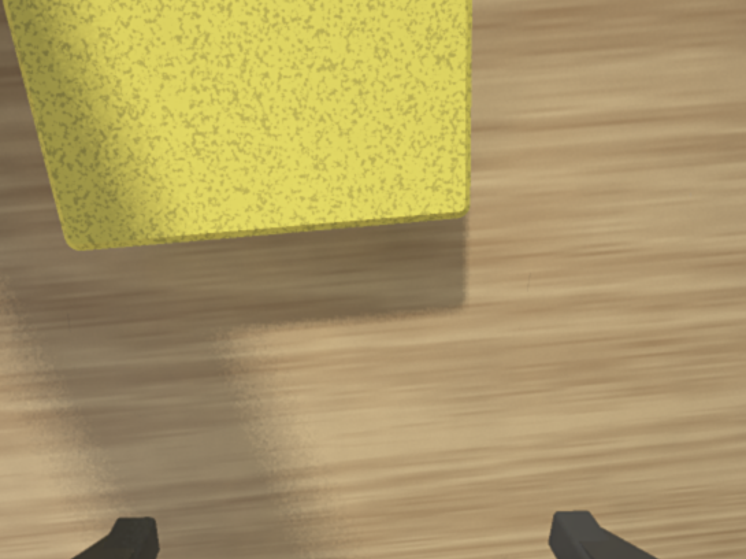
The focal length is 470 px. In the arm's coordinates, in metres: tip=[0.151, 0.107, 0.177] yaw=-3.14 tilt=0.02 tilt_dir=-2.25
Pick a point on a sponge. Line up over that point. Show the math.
Sponge: at (245, 102)
Where the gripper would land: (336, 342)
Gap right in the picture: about -0.024 m
Gap up in the picture: about 0.075 m
Picture right, in the arm's axes = (cos(yaw), sin(yaw)) = (cos(-3.14), sin(-3.14)) = (-1.000, -0.002)
Picture up, in the arm's axes = (-sin(yaw), cos(yaw)) = (0.002, -1.000)
Move = gap right * picture right + gap up * picture up = -0.024 * (-1.000, -0.002) + 0.075 * (0.002, -1.000) = (0.024, -0.075) m
Goal = tip + move = (0.151, 0.107) + (0.024, -0.075) = (0.175, 0.032) m
Length of the move = sqrt(0.024^2 + (-0.075)^2) = 0.079 m
Lined up before moving (within 0.02 m)? 0.079 >= 0.02, so no
